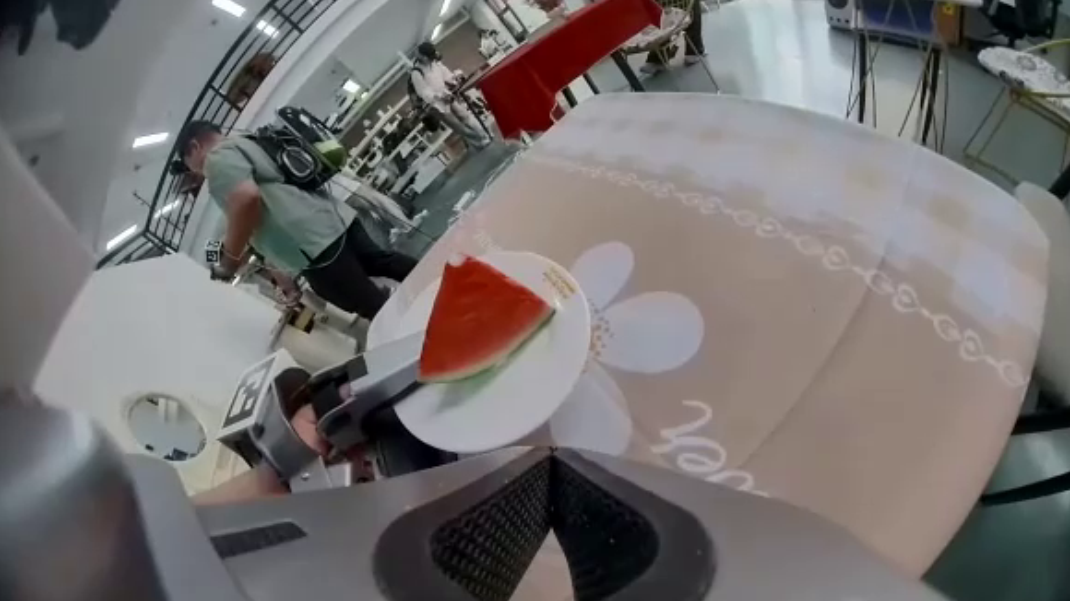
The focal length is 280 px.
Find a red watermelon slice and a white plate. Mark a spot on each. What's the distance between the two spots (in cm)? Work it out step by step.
Red watermelon slice: at (482, 316), depth: about 15.2 cm
White plate: at (489, 410), depth: about 15.4 cm
Gap in the image plane: about 5.4 cm
Depth gap = 15.4 - 15.2 = 0.2 cm
Total distance = sqrt(gap in the image plane^2 + depth gap^2) = sqrt(5.4^2 + 0.2^2) = 5.4 cm
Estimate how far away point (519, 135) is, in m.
1.554
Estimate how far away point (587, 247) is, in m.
0.257
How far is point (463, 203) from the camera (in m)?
2.491
